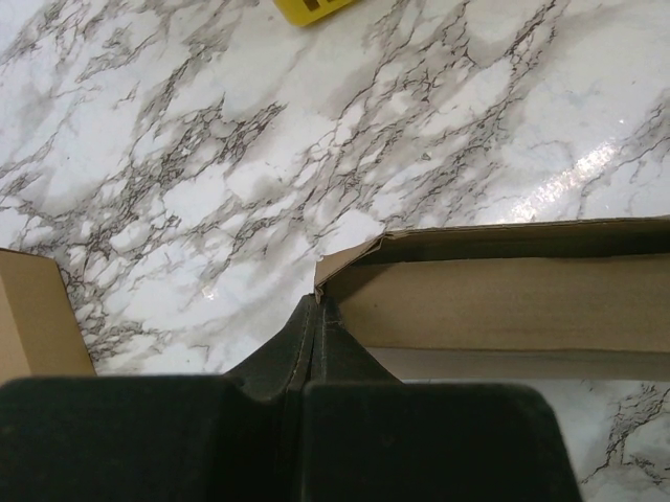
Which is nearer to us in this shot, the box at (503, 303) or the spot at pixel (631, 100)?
The nearer one is the box at (503, 303).
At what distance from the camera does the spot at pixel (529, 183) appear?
Somewhere near 10.3 inches.
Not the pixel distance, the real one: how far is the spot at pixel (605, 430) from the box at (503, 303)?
Just about 6.3 inches.
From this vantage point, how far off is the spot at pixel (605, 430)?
Roughly 9.0 inches from the viewpoint.
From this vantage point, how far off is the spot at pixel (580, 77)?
Somewhere near 10.3 inches.
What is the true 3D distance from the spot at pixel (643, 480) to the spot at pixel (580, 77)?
Roughly 9.5 inches in a straight line.
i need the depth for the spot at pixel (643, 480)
Roughly 8.7 inches from the viewpoint.
